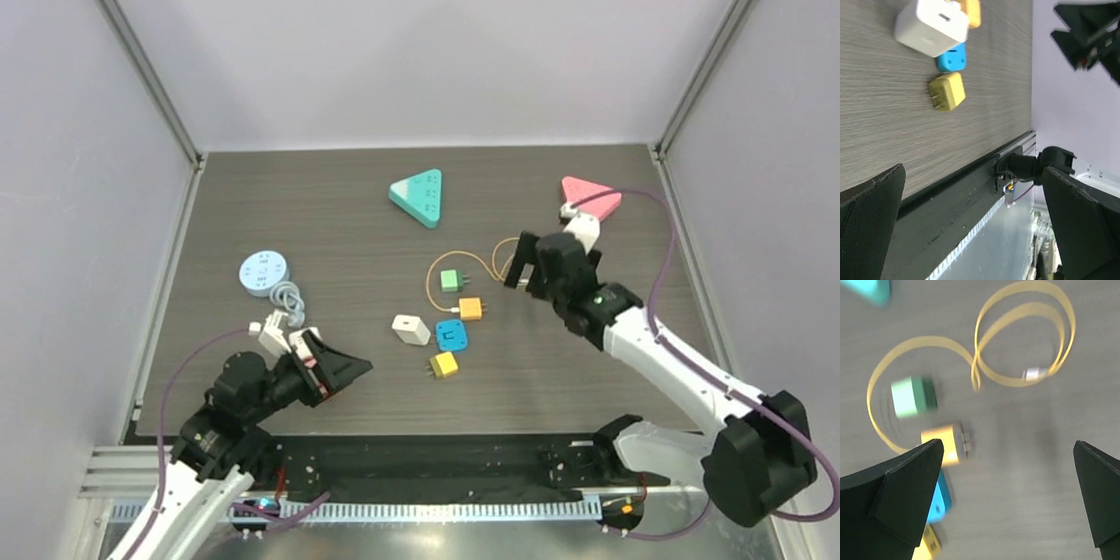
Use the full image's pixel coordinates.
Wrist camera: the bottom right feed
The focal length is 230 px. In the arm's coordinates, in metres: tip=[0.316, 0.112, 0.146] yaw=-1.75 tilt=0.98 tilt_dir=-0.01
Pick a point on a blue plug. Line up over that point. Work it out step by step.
Blue plug: at (938, 504)
Going straight down, the gripper lands at: (1035, 443)
Gap right in the image ≈ -0.117 m
Gap up in the image ≈ -0.077 m
Image right, in the arm's axes = (cos(yaw), sin(yaw)) = (cos(-1.75), sin(-1.75)) = (-0.178, -0.984)
Image up, in the arm's axes = (-sin(yaw), cos(yaw)) = (0.984, -0.178)
Move = gap right × image right + gap up × image up = -0.117 × (-0.178, -0.984) + (-0.077) × (0.984, -0.178) = (-0.055, 0.129) m
New position = tip + move = (0.316, 0.112) + (-0.055, 0.129) = (0.261, 0.241) m
Length of the move = √((-0.055)² + 0.129²) = 0.140 m
Lined up already (within 0.02 m)? 0.140 ≥ 0.02, so no
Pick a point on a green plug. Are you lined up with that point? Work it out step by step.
Green plug: at (912, 395)
Going straight down, the gripper lands at: (1035, 443)
Gap right in the image ≈ -0.149 m
Gap up in the image ≈ 0.057 m
Image right, in the arm's axes = (cos(yaw), sin(yaw)) = (cos(-1.75), sin(-1.75)) = (-0.178, -0.984)
Image up, in the arm's axes = (-sin(yaw), cos(yaw)) = (0.984, -0.178)
Move = gap right × image right + gap up × image up = -0.149 × (-0.178, -0.984) + 0.057 × (0.984, -0.178) = (0.083, 0.136) m
New position = tip + move = (0.316, 0.112) + (0.083, 0.136) = (0.399, 0.248) m
Length of the move = √(0.083² + 0.136²) = 0.159 m
Lined up (within 0.02 m)? 0.159 ≥ 0.02, so no
